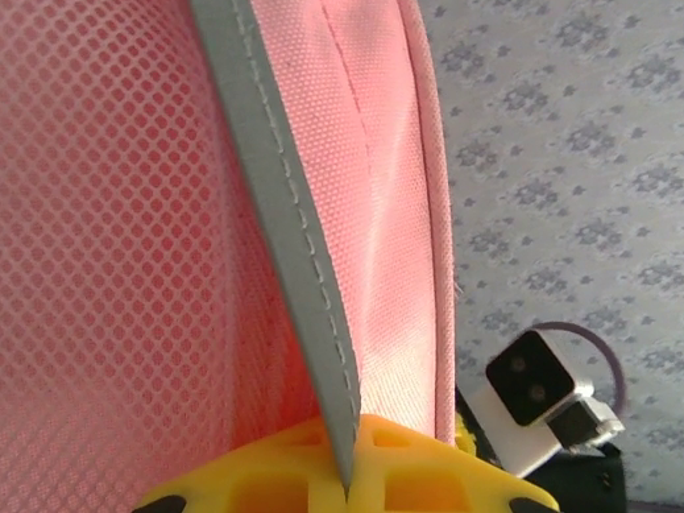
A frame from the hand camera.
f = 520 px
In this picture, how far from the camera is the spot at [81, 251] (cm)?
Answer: 8.5 centimeters
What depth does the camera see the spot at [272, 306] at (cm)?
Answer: 9.0 centimeters
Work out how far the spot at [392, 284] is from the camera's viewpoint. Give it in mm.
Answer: 135 millimeters
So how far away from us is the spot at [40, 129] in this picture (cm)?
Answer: 8.2 centimeters
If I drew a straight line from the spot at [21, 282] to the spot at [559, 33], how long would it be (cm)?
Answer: 61.2 centimeters
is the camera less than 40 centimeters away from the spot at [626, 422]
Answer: no
